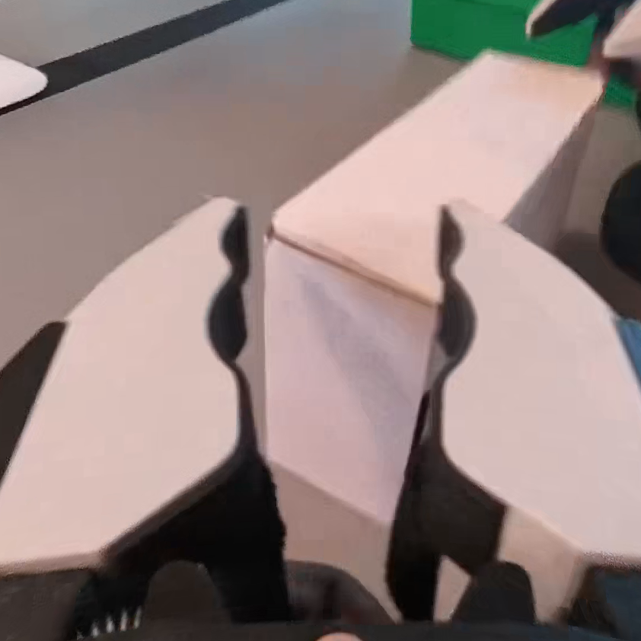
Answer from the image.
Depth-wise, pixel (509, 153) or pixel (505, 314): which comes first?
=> pixel (505, 314)
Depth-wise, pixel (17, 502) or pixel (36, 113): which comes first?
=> pixel (17, 502)
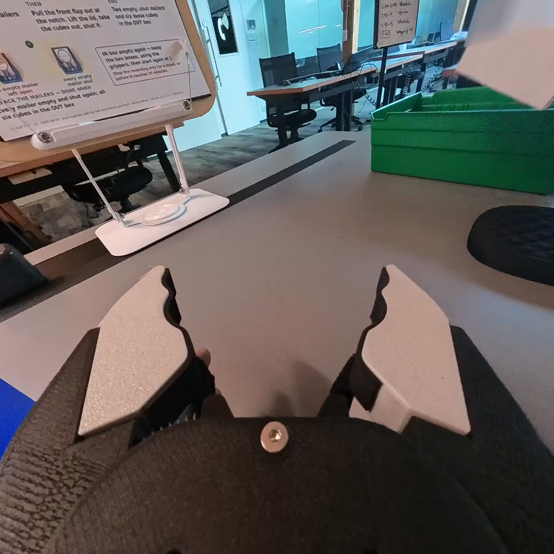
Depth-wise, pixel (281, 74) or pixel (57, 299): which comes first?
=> pixel (57, 299)
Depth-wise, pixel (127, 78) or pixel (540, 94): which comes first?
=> pixel (540, 94)
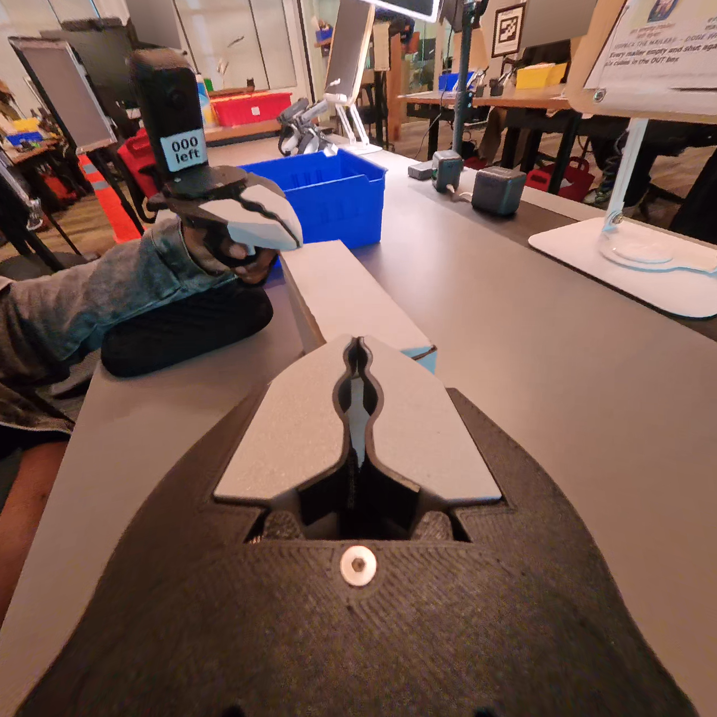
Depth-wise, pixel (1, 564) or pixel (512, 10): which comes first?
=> pixel (1, 564)
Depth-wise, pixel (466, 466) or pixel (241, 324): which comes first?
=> pixel (466, 466)
